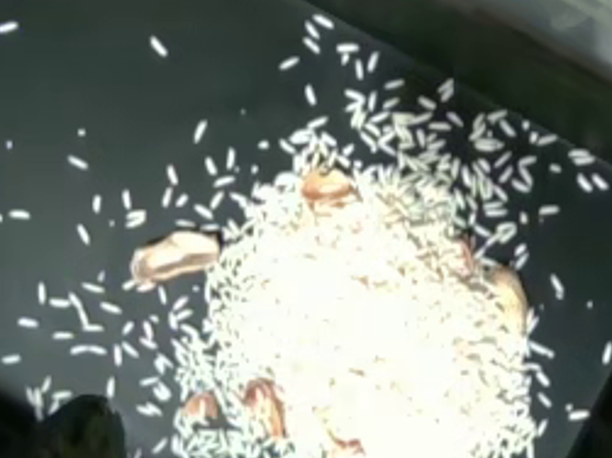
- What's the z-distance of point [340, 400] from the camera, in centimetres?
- 25.9 centimetres
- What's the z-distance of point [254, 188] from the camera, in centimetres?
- 25.8 centimetres
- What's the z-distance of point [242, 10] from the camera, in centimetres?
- 25.6 centimetres
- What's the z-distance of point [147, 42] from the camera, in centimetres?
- 25.9 centimetres
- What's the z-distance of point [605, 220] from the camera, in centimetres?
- 25.0 centimetres
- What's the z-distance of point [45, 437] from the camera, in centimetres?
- 8.3 centimetres
